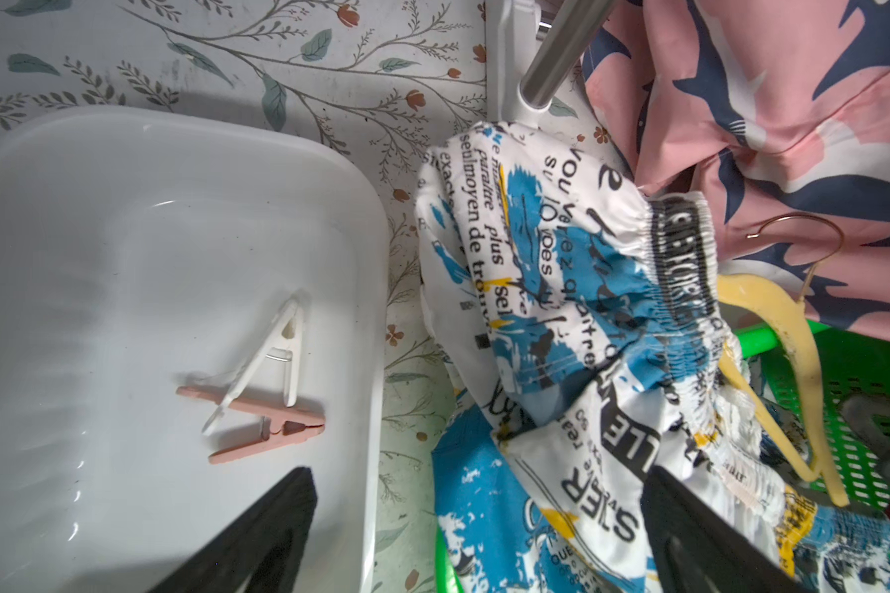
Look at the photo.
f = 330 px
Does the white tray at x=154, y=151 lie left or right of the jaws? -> Left
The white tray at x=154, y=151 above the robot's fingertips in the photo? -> Yes
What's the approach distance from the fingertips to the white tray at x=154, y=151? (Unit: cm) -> 11.4 centimetres
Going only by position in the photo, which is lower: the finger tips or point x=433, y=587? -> Point x=433, y=587
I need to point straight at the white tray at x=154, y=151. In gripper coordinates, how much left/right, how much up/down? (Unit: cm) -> Left: 15.9 centimetres, up: 7.3 centimetres
